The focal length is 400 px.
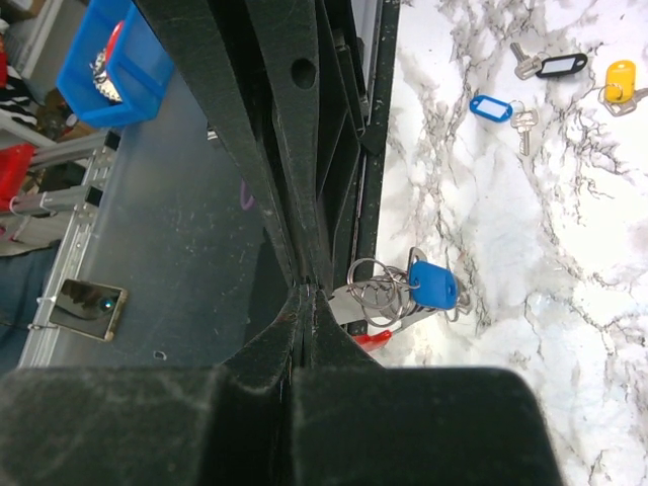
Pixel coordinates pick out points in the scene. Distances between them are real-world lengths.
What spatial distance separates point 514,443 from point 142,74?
792mm

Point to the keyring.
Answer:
[390,294]

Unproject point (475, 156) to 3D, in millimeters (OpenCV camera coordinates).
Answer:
(156, -93, 415)

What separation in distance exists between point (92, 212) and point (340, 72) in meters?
0.700

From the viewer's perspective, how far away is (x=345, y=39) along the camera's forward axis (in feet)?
0.520

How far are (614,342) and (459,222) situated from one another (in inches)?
6.45

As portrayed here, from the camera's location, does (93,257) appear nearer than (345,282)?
No

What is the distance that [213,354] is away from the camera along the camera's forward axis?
0.483 metres

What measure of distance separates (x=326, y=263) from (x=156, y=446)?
0.123 metres

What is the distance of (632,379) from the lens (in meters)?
0.297

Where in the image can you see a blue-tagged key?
[437,285]

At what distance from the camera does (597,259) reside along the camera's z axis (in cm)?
33.3

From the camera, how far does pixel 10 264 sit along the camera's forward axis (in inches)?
36.10

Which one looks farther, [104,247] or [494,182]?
[104,247]

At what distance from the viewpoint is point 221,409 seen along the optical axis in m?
0.039

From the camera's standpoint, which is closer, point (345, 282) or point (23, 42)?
point (345, 282)

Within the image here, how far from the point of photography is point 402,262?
0.413m

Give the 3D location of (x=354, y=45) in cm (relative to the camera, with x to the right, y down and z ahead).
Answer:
(1.1, -8.1, 16.0)

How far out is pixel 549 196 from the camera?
1.208 feet
